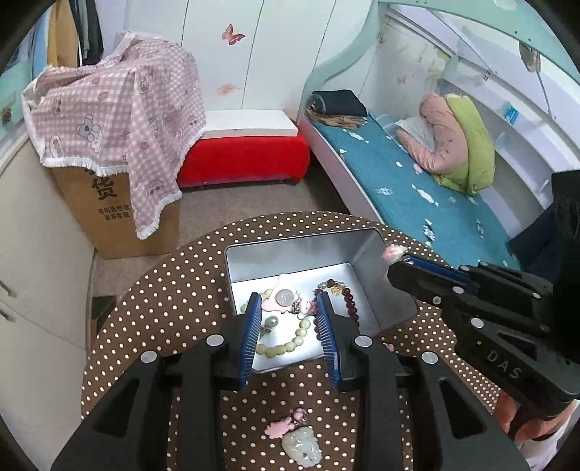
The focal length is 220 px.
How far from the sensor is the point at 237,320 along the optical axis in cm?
9.5

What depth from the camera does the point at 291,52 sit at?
982 mm

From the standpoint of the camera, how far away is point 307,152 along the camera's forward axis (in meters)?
1.254

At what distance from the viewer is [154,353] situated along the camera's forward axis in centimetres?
6.6

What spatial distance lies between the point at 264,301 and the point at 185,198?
1.277 metres

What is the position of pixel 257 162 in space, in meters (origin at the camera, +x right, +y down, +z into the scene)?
(-0.188, -0.453, 1.202)

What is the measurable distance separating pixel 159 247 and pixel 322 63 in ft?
4.697

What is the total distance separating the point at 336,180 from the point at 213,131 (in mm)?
682

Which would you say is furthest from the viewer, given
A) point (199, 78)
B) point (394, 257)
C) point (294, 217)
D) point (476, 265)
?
point (199, 78)

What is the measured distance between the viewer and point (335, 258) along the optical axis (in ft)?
0.780

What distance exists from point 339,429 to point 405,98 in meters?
2.043

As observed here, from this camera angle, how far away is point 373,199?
86.0 centimetres

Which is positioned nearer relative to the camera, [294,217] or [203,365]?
[203,365]

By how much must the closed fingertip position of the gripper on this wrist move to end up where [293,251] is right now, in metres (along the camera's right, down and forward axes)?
(0.002, -0.028, 0.067)

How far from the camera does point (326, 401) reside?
0.166m

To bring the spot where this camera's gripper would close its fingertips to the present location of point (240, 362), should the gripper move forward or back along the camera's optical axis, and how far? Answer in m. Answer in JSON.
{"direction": "back", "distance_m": 0.059}

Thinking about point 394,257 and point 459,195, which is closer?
point 394,257

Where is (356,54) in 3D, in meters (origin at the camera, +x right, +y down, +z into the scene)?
(0.423, -1.222, 1.026)

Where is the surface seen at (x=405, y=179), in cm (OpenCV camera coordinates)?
(58.9, -32.5, 101.6)

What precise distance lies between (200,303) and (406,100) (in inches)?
79.43

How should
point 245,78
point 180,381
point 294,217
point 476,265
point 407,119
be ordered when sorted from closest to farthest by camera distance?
point 180,381 → point 294,217 → point 476,265 → point 245,78 → point 407,119

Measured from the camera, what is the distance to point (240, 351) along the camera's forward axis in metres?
0.076

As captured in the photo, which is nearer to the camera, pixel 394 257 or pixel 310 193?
pixel 394 257

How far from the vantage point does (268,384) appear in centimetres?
16.9

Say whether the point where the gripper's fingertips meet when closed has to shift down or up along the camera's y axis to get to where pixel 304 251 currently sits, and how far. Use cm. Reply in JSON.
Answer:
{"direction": "up", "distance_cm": 2.7}

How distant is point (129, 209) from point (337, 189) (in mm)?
949

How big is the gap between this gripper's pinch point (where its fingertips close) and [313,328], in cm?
9.2
